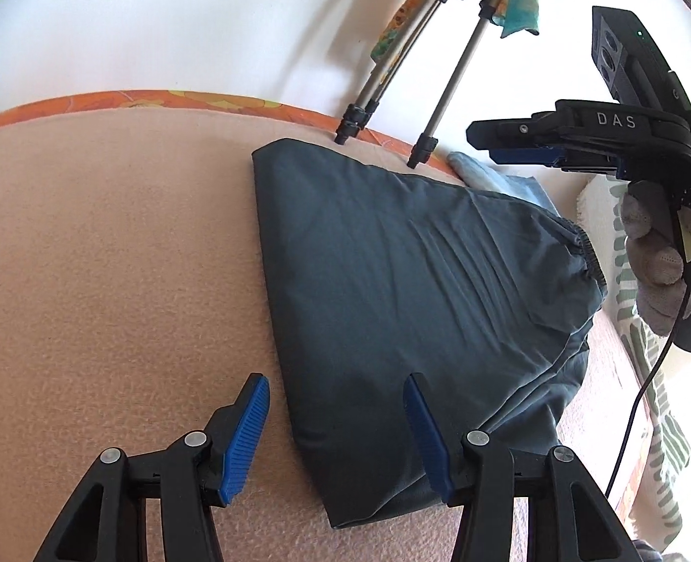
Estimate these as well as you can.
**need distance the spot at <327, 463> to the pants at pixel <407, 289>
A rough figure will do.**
12 centimetres

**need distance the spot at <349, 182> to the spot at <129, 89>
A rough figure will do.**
34 centimetres

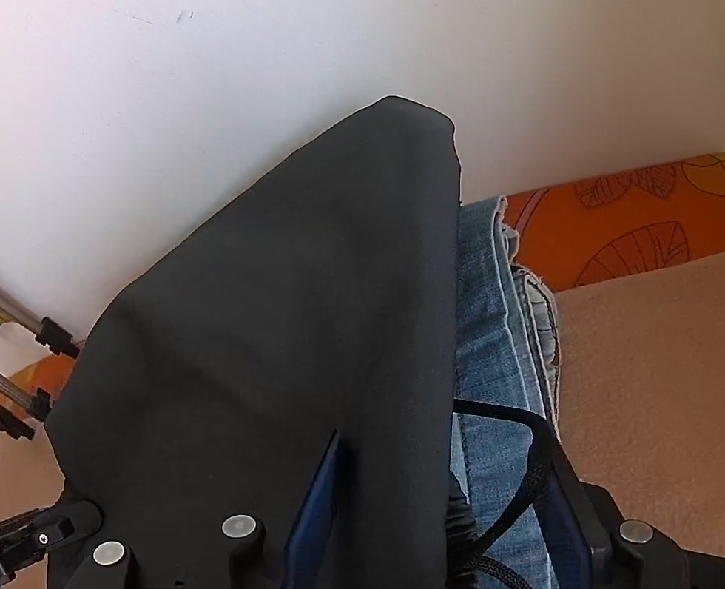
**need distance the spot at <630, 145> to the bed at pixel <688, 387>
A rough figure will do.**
16 centimetres

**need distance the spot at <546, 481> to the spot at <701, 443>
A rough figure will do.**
11 centimetres

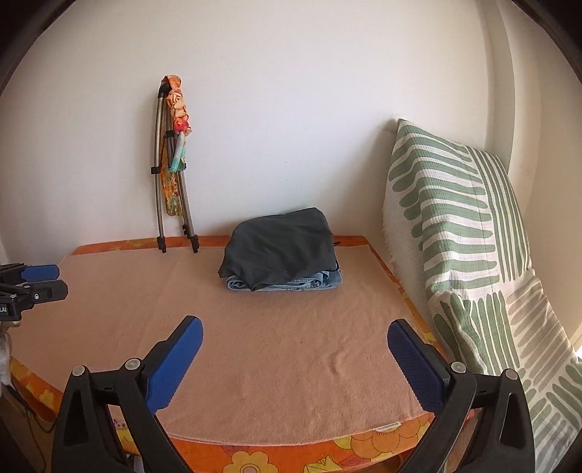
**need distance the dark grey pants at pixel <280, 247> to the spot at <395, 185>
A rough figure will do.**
37 centimetres

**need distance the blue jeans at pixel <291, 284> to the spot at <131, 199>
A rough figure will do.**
61 centimetres

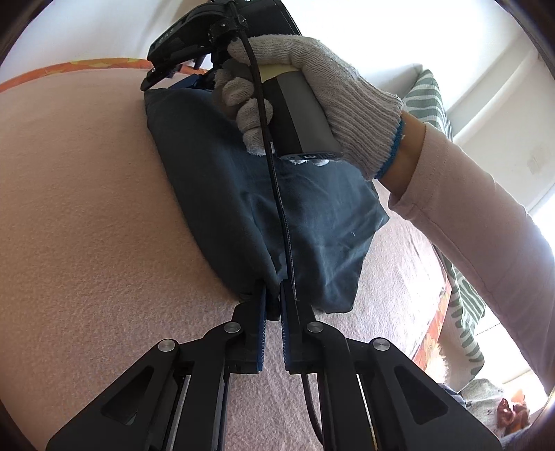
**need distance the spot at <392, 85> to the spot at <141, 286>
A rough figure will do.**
85 centimetres

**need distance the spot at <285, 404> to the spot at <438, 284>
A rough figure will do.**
47 centimetres

